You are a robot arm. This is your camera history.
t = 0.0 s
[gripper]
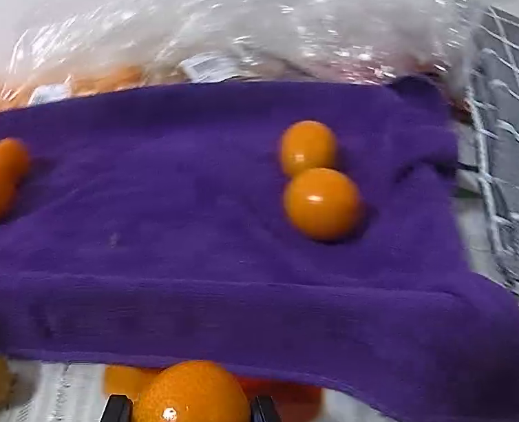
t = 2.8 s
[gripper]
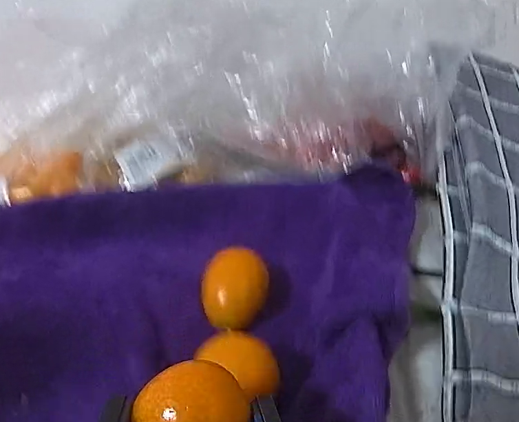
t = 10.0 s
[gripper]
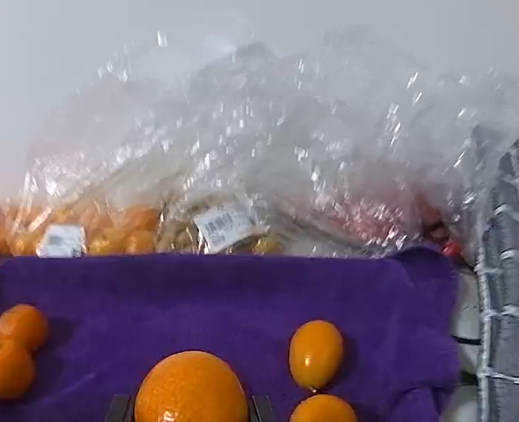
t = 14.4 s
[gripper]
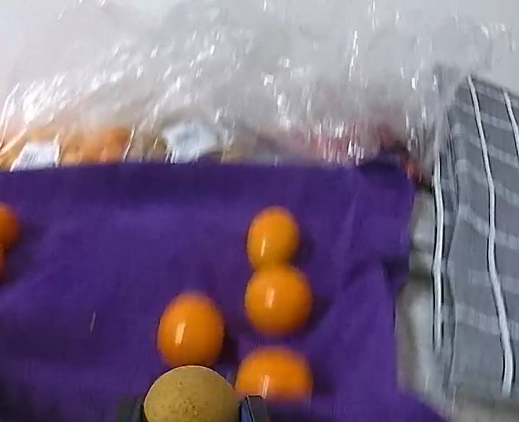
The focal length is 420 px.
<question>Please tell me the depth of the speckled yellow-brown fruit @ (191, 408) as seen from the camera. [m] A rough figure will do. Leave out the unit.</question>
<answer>0.10</answer>
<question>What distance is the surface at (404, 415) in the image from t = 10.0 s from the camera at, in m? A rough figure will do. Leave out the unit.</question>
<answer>0.18</answer>
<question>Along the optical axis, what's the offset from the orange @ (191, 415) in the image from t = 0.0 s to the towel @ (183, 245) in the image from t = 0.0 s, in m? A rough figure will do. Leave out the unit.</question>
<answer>0.11</answer>
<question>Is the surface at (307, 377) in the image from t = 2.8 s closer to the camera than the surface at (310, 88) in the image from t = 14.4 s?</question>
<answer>Yep</answer>
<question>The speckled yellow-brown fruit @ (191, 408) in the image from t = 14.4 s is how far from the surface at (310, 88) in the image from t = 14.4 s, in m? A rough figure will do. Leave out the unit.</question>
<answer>0.32</answer>
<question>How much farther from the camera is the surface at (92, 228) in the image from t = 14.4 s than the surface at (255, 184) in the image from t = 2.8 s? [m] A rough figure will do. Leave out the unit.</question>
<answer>0.05</answer>
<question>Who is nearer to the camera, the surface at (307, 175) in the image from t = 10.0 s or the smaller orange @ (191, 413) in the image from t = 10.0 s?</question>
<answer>smaller orange @ (191, 413) in the image from t = 10.0 s</answer>
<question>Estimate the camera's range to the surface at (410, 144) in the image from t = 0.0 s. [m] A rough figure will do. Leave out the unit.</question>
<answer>0.21</answer>
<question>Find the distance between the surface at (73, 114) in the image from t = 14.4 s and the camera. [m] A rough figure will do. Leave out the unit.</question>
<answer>0.40</answer>
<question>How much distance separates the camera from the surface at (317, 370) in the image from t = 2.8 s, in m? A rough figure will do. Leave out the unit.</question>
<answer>0.16</answer>
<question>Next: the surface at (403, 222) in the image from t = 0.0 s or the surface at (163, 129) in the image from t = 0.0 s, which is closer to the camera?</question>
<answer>surface at (403, 222) in the image from t = 0.0 s</answer>
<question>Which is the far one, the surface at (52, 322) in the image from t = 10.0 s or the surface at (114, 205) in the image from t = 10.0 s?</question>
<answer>surface at (114, 205) in the image from t = 10.0 s</answer>
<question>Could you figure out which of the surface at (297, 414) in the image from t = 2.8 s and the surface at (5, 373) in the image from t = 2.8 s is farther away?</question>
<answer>surface at (5, 373) in the image from t = 2.8 s</answer>
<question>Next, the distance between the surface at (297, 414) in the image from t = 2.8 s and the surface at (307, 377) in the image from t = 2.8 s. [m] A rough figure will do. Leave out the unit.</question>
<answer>0.02</answer>
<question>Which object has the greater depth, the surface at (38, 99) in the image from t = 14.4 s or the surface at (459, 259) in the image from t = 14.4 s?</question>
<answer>surface at (38, 99) in the image from t = 14.4 s</answer>
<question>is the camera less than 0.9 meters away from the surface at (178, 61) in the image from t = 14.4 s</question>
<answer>Yep</answer>
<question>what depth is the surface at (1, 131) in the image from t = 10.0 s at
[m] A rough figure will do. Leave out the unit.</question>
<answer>0.44</answer>
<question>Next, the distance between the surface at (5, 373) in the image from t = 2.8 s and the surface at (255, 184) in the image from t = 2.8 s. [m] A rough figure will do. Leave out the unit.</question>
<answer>0.18</answer>
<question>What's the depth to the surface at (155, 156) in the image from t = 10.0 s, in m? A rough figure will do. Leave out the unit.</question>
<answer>0.40</answer>
